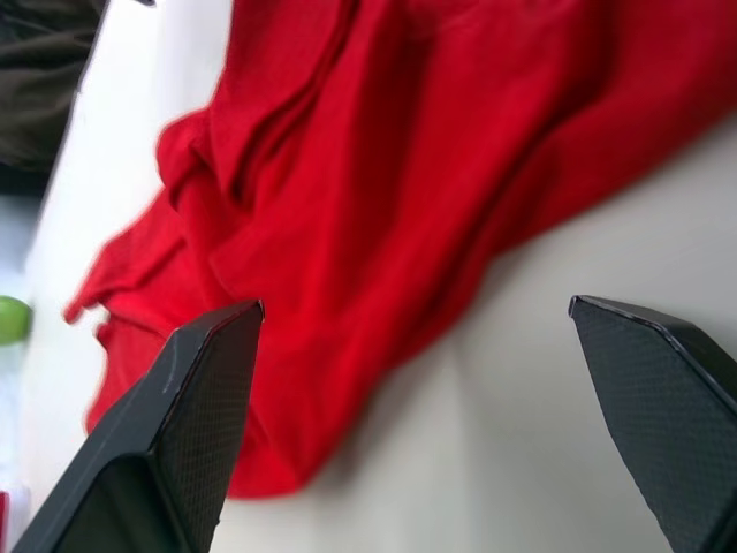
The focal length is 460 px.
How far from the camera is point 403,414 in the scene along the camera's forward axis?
137 millimetres

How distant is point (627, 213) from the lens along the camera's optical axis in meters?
0.096

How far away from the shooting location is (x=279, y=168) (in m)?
0.176

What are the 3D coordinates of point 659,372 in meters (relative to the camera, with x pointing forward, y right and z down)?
(0.071, 0.046, 0.015)

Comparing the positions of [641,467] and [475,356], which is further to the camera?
[475,356]

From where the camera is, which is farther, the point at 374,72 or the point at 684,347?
the point at 374,72

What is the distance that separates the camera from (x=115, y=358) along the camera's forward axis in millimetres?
280

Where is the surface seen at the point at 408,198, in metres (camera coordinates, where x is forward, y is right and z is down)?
(0.123, 0.011, -0.021)

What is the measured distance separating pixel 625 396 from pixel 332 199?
8.7 cm

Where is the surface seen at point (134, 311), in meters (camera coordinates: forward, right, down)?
(0.265, -0.138, 0.021)

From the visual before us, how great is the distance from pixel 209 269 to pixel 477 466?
4.92 inches

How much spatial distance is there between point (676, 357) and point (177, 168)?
223mm

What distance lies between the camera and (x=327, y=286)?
0.434 ft

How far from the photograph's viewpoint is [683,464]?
2.63 inches

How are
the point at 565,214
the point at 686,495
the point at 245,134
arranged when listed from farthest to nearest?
the point at 245,134 → the point at 565,214 → the point at 686,495

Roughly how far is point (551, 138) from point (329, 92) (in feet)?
0.303

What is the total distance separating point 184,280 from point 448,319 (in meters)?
0.151

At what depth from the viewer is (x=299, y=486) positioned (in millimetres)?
150

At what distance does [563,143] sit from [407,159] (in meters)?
0.041

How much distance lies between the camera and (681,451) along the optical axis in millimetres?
67

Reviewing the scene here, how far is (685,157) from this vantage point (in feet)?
0.299

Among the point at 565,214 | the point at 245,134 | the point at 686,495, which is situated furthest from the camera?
the point at 245,134

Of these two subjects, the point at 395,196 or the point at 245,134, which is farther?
the point at 245,134
